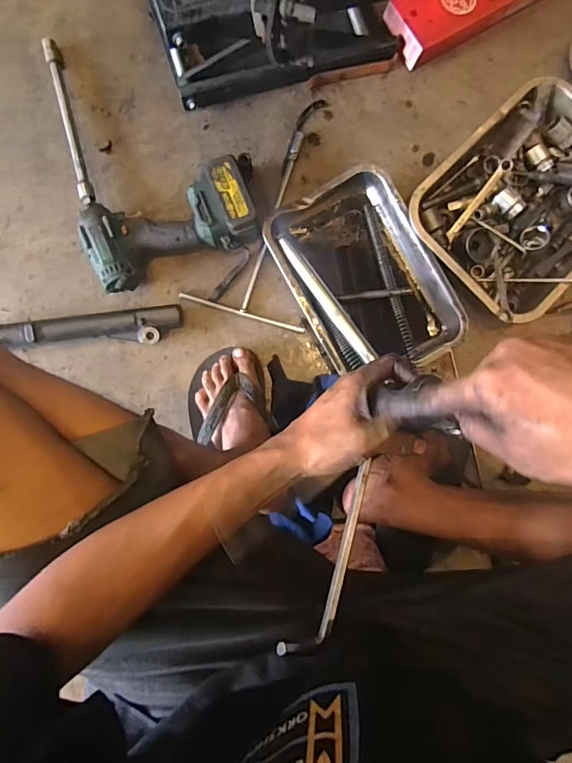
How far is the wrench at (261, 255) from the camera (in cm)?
69.0
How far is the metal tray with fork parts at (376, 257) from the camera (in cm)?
67.5
